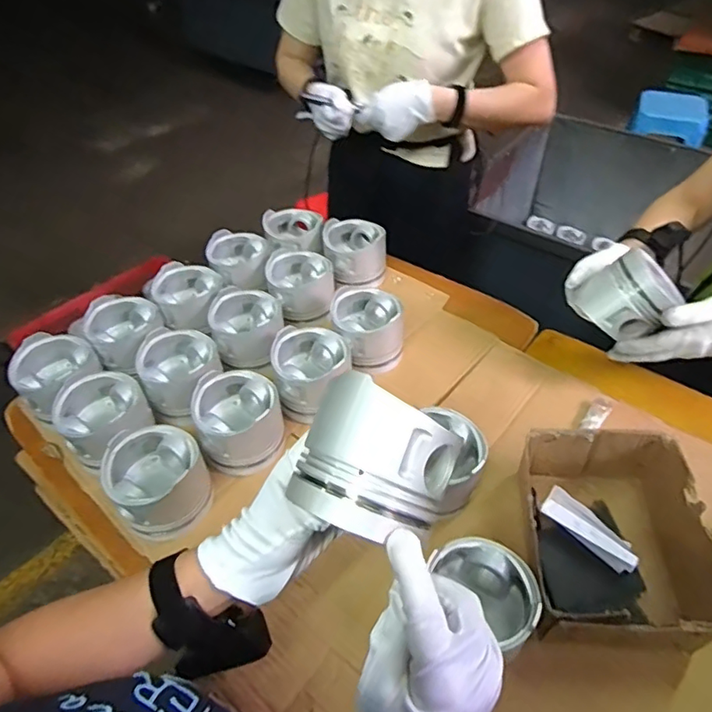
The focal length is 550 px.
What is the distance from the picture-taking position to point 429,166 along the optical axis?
1134 millimetres

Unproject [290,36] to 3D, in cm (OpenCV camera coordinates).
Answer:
(-13.4, -65.9, 113.1)

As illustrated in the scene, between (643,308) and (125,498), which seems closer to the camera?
(125,498)

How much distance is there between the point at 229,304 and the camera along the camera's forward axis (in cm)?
81.3

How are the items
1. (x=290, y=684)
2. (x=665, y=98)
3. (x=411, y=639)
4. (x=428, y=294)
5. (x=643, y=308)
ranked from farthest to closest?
(x=665, y=98) → (x=428, y=294) → (x=643, y=308) → (x=290, y=684) → (x=411, y=639)

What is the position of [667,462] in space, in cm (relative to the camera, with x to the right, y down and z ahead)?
(33.7, 11.5, 59.4)

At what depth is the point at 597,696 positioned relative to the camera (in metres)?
0.522

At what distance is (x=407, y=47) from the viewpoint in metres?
0.988

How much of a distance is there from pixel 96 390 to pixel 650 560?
0.678 m

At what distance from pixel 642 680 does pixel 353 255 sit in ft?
2.163

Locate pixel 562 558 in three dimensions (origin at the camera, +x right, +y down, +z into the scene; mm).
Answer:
(223, 218, 592)

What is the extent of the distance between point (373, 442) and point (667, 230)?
2.161ft

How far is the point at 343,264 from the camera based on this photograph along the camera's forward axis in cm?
92.0

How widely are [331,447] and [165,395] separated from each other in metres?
0.423

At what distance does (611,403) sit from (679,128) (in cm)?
194.3

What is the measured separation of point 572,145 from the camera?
6.317 ft

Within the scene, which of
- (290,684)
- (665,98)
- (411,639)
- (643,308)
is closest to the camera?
(411,639)

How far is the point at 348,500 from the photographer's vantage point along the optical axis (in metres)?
0.360

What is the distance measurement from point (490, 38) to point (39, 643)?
1031 millimetres

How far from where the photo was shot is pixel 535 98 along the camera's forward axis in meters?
0.987

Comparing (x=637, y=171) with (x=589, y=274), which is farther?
(x=637, y=171)

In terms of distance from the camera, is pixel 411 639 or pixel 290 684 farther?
pixel 290 684

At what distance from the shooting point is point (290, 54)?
1150 millimetres
